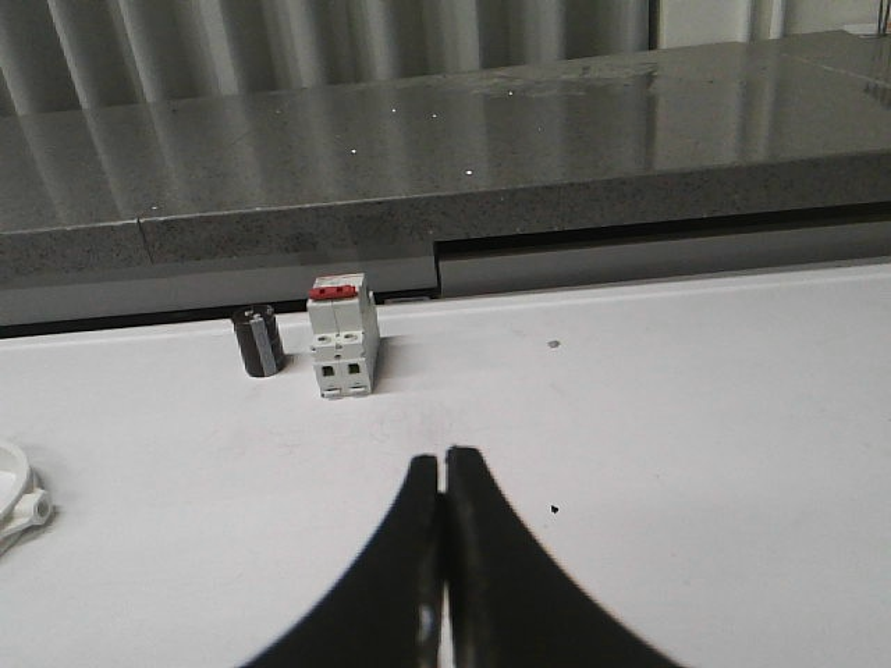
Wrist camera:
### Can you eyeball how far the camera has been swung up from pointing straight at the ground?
60°

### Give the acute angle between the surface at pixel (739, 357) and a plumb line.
90°

